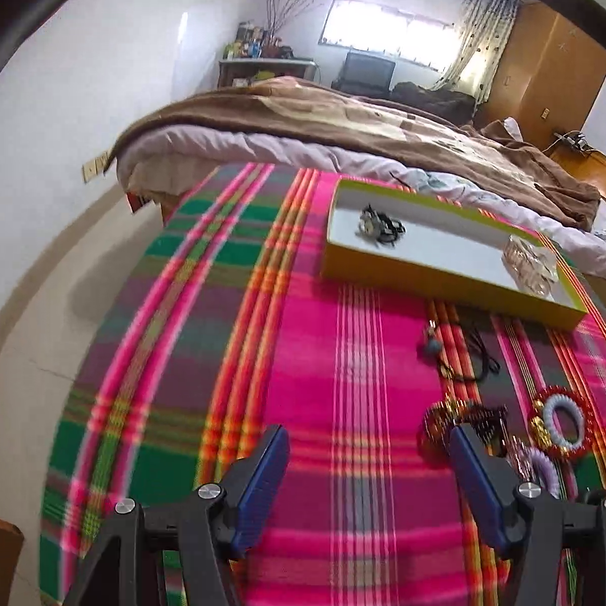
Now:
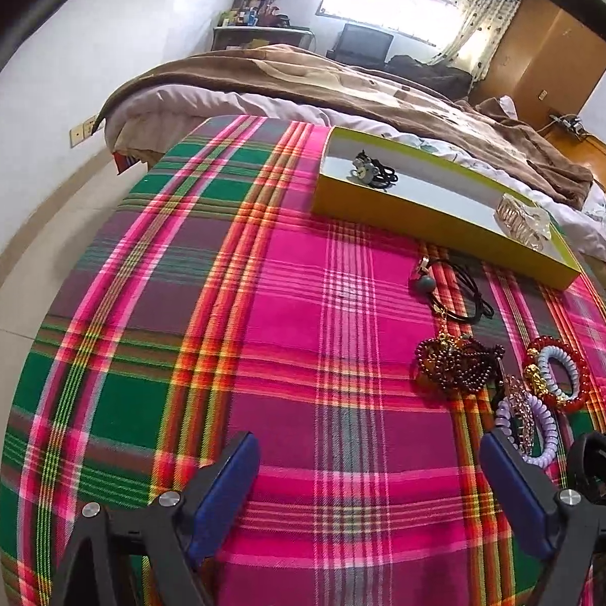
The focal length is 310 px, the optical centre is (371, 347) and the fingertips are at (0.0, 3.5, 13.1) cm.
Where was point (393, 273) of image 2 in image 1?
[402, 338]
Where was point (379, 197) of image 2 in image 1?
[386, 261]
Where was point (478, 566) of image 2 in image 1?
out of view
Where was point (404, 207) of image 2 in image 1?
[411, 269]
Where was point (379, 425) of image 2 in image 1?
[388, 491]
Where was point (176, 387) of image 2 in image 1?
[203, 461]
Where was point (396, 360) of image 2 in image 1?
[404, 429]
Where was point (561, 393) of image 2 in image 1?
[565, 442]
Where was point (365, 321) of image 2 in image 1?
[376, 391]
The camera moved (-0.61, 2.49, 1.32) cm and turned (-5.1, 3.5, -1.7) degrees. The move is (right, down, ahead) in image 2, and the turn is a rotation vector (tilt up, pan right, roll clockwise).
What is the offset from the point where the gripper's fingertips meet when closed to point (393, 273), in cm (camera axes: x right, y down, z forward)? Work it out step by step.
Same point in image 1: (402, 338)
Lens distortion: small
Without the rotation = (402, 338) rotated by (5.1, -3.5, 1.7) degrees = (384, 311)
Disparity in y = 311 - 273 = 38 px
Pixels from centre = 311 - 347 = -36 px
Depth = (focal length * move down - pixels from centre * move ahead) / disparity = (310 * 2.49 - (-36) * 1.32) / 38 = (771.9 - (-47.52)) / 38 = 819.42 / 38 = 21.6 cm
Right of the camera = (x - centre x) * depth / focal length = (393 - 371) * 21.6 / 310 = 1.5 cm
Down from the camera = (y - centre y) * depth / focal length = (273 - 347) * 21.6 / 310 = -5.2 cm
From the fingertips = (right, down, depth) - fingertips = (1.5, -5.2, 21.6) - (0.0, 3.5, 13.1) = (1.5, -8.7, 8.5) cm
Between the fingers? no
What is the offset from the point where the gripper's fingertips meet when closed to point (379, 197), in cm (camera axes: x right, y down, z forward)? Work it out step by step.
Same point in image 1: (386, 261)
Lens distortion: too large to triangulate
Depth ~ 20.9 cm
Right of the camera ~ 0.6 cm
Down from the camera ~ -11.0 cm
From the fingertips = (right, down, depth) - fingertips = (0.6, -11.0, 20.9) - (0.0, 3.5, 13.1) = (0.6, -14.5, 7.8) cm
Between the fingers? no
